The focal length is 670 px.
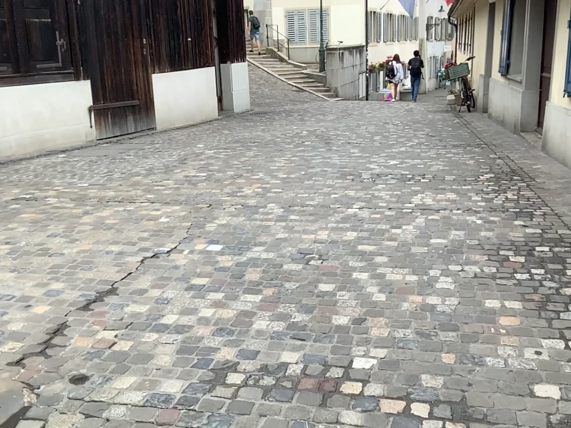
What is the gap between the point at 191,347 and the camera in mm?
2897

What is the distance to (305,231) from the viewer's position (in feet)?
15.1

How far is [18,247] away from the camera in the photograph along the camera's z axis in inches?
174

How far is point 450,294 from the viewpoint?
11.1ft

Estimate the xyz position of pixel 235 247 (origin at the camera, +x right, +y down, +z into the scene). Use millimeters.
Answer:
(-317, 214, 4295)

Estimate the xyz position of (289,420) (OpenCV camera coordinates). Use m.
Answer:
(0.01, 0.72, 2.32)

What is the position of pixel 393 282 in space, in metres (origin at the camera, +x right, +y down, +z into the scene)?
(0.58, 0.37, 3.59)

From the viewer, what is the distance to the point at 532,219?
15.4 feet

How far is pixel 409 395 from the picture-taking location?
96.3 inches

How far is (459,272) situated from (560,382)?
1238 mm

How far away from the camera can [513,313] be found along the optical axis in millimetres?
3110

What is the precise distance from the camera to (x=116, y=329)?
3111mm

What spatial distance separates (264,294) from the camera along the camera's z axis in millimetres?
3484
